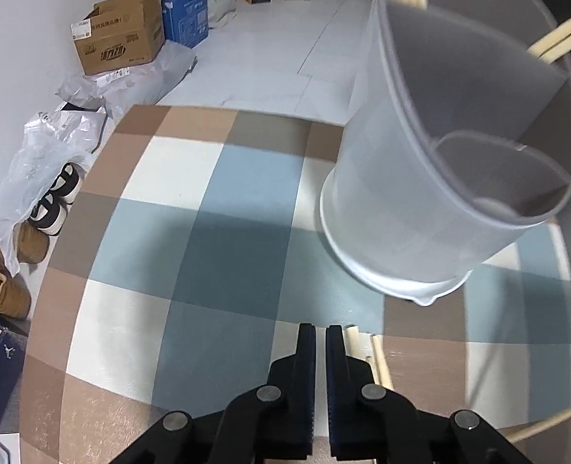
Check if the table located at <202, 232> is closer to camera than the grey utensil holder located at <460, 135>. Write 1 for yes and 0 for no.
Answer:
0
From this vantage point, how far off is the point at <173, 207> in cm?
Answer:
19.7
Which of the two, the point at <234, 47> or the point at <175, 113>, is further from the camera?
Answer:
point at <234, 47>
In this picture, how far from the camera is the point at <317, 157> in cm?
Answer:
22.9
Tell me the distance from the viewpoint to the point at <144, 78>. Answer in cm.
Answer:
76.4
what is distance between the point at <234, 47> and the table located at <202, 232>
Answer in cm.
Answer:
116.2
The point at <450, 307> nearer to the lens than the point at <127, 179>? Write 1 for yes and 0 for no.
Answer:
1
How far would I have to move to get from the point at <450, 307> to the grey utensil holder located at <460, 135> in a straight line in cm?
Answer:
13.1
